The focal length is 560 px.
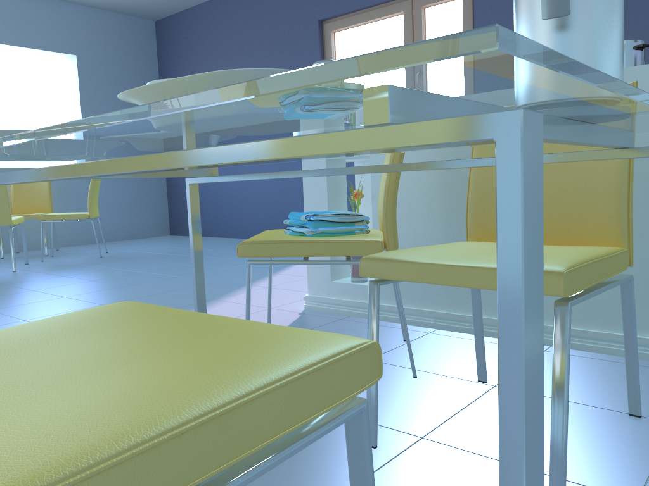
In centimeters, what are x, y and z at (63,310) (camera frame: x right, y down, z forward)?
(-119, 31, 257)

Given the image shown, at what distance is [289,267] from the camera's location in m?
3.65

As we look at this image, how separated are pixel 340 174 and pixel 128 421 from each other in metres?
0.89

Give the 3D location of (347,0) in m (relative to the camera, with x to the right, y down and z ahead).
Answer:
(0.20, -2.05, 4.74)

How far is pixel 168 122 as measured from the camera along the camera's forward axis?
49cm

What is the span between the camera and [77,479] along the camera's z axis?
0.29 metres

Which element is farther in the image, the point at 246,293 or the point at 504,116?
the point at 246,293

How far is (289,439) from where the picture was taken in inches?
16.9

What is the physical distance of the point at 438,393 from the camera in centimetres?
137

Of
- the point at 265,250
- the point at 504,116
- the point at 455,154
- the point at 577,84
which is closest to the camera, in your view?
the point at 504,116

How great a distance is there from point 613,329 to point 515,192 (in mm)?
1516

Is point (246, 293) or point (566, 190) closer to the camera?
point (566, 190)

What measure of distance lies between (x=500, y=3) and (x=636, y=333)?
11.1 feet

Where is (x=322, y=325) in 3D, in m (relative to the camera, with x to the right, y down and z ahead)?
(-0.01, 0.31, 2.09)

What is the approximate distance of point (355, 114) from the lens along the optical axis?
0.49 metres

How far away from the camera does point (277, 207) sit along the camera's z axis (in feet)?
18.2

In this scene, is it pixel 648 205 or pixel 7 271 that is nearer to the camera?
pixel 648 205

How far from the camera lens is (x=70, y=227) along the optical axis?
5848 millimetres

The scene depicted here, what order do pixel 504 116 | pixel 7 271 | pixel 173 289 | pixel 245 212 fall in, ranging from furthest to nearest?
pixel 245 212, pixel 7 271, pixel 173 289, pixel 504 116

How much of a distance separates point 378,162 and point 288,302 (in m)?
0.82

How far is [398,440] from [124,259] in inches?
150

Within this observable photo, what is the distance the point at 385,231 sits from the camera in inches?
57.5

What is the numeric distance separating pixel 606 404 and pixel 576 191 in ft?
1.62
